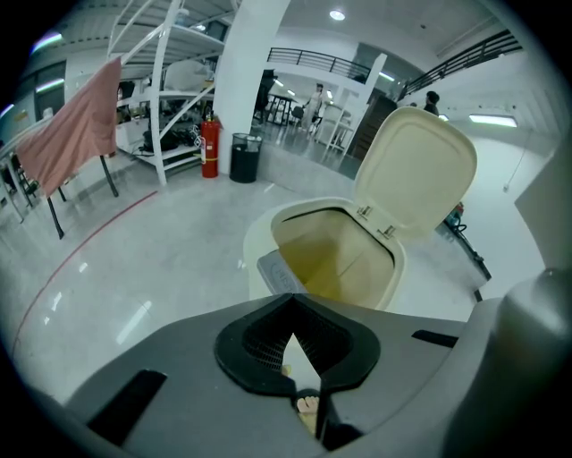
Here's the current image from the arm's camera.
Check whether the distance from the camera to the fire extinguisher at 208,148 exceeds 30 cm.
Yes.
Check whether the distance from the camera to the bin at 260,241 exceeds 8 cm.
Yes.
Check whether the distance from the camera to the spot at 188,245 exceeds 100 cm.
No.
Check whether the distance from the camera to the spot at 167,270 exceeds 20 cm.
Yes.
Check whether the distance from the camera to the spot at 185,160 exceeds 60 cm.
Yes.
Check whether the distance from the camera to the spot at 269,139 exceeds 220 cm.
No.
